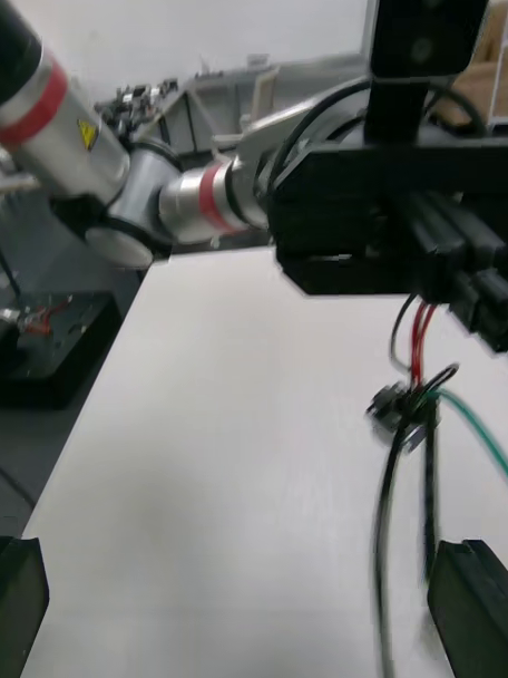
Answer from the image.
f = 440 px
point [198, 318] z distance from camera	936 millimeters.
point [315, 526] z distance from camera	533 millimeters.
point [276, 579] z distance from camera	488 millimeters.
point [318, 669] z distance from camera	416 millimeters.
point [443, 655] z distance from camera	415 millimeters.
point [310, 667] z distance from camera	419 millimeters.
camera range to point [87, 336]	1963 millimeters.
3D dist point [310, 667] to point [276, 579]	89 millimeters.
